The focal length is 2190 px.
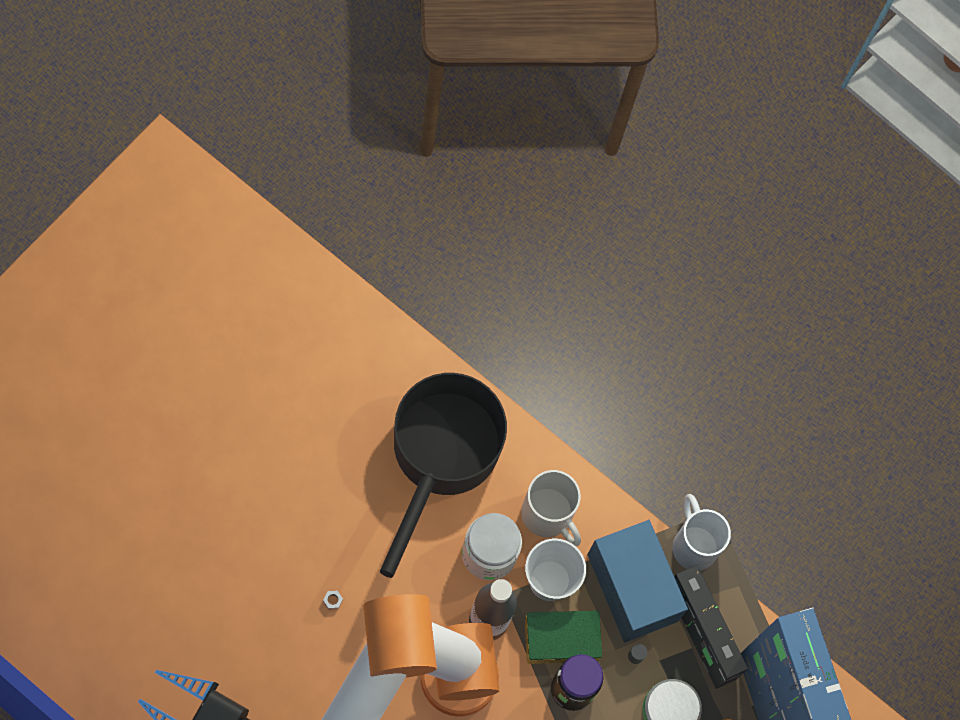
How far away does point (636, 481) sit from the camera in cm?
427.1

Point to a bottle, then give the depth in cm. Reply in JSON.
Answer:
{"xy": [494, 606], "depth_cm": 311.9}

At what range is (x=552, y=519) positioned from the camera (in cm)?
324.7

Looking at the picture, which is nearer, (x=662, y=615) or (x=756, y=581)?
(x=662, y=615)

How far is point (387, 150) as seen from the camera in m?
4.446

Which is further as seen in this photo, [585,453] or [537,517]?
[585,453]

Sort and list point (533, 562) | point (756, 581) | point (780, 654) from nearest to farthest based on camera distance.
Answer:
1. point (780, 654)
2. point (533, 562)
3. point (756, 581)

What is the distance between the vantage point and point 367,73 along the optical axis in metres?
4.495

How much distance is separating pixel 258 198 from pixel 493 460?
23.13 inches

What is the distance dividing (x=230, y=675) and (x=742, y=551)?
1.334 meters

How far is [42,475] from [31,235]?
1.124 m

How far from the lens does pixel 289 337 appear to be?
11.194 feet

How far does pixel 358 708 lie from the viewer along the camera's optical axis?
9.495ft

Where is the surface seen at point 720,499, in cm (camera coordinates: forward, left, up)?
(427.3, -46.9, -27.2)

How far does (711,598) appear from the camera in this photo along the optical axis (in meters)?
3.237

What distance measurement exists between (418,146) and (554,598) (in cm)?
147.3

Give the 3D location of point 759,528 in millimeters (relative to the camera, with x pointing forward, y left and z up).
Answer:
(4261, -544, -328)

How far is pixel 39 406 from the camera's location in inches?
131.82

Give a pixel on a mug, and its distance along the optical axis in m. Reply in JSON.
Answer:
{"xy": [552, 506], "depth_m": 3.356}
